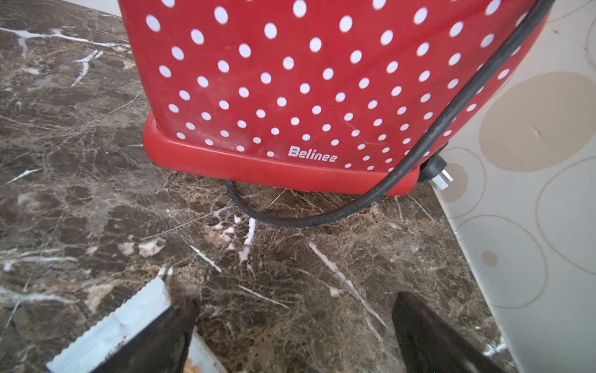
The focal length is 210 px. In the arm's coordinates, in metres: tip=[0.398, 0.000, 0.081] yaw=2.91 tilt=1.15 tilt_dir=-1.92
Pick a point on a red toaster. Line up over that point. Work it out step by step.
Red toaster: at (289, 80)
Spot straight below the gripper: (272, 324)
Error right in the image ≈ -0.018 m, ignoring height (the point only appears right of the landing spot because of the viewpoint)
Error up in the image ≈ 0.105 m
Image right, in the arm's axes = (cos(yaw), sin(yaw)) = (cos(2.91), sin(2.91)) = (-0.973, 0.230)
Image up, in the arm's axes = (-sin(yaw), cos(yaw)) = (-0.230, -0.973)
Move = error right × image right + error up × image up = -0.018 × (-0.973, 0.230) + 0.105 × (-0.230, -0.973) = (-0.007, -0.106) m
Goal = tip + move = (0.398, 0.000) + (-0.007, -0.106) = (0.391, -0.106) m
Length of the move = √((-0.007)² + (-0.106)²) = 0.106 m
Already lined up (within 0.02 m)? 0.106 ≥ 0.02, so no
